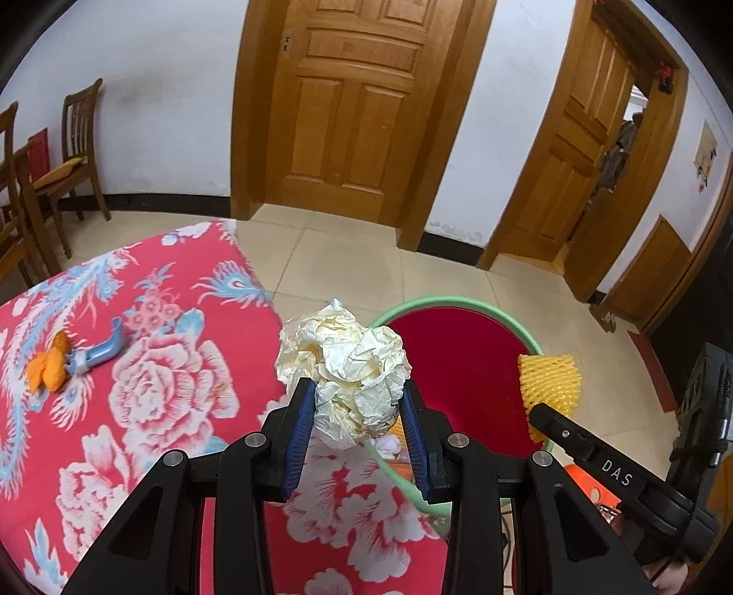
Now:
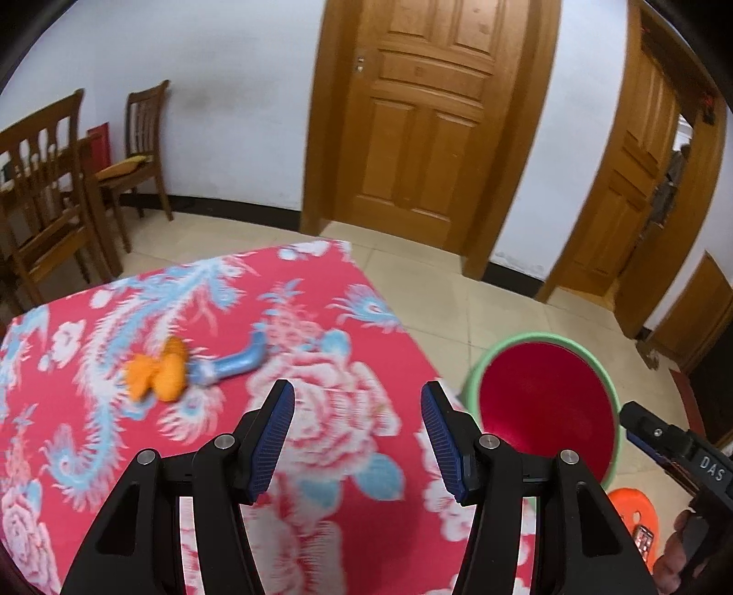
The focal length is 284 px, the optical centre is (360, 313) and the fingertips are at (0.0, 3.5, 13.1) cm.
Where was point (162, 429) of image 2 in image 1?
[53, 418]
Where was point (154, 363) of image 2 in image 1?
[46, 358]
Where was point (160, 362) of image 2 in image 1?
[48, 357]
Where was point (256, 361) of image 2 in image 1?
[117, 347]
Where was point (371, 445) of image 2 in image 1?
[208, 427]
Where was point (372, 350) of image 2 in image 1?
[224, 327]
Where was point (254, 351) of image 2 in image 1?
[115, 338]
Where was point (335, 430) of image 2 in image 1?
[177, 411]
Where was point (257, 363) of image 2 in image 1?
[118, 349]
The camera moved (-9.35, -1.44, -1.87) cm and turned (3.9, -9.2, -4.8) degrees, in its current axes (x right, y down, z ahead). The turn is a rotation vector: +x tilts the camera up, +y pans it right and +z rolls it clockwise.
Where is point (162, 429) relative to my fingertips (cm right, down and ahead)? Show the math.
In image 1: (53, 418)
Lens distortion: too large to triangulate
Depth ~ 16.8 cm
Right of the camera ~ -15.4 cm
Down from the camera ~ 9.1 cm
Offset = (right, down, depth) - fingertips = (-15.4, 9.1, 16.8) - (0.0, 3.5, 13.1) = (-15.4, 5.6, 3.7) cm
Between the fingers? no
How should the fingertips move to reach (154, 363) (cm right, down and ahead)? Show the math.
In image 1: (46, 358)
Lens distortion: too large to triangulate
Depth ~ 19.1 cm
Right of the camera ~ -17.5 cm
Down from the camera ~ 4.2 cm
Offset = (right, down, depth) - fingertips = (-17.5, 4.2, 19.1) - (0.0, 3.5, 13.1) = (-17.5, 0.7, 6.0) cm
Between the fingers? no
